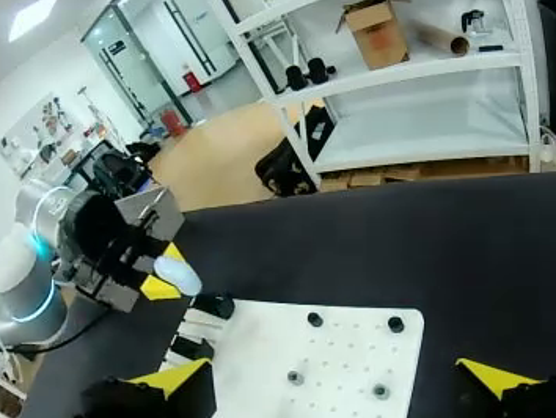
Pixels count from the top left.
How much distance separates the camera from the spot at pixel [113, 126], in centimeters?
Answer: Somewhere near 426.6 centimeters.
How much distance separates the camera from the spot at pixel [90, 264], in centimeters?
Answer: Somewhere near 36.1 centimeters.
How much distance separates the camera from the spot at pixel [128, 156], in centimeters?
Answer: Somewhere near 274.5 centimeters.
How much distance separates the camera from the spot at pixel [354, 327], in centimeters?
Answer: Somewhere near 28.1 centimeters.
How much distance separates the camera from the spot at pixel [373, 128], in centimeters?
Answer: Somewhere near 173.5 centimeters.
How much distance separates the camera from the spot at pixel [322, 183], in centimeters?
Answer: Somewhere near 179.0 centimeters.
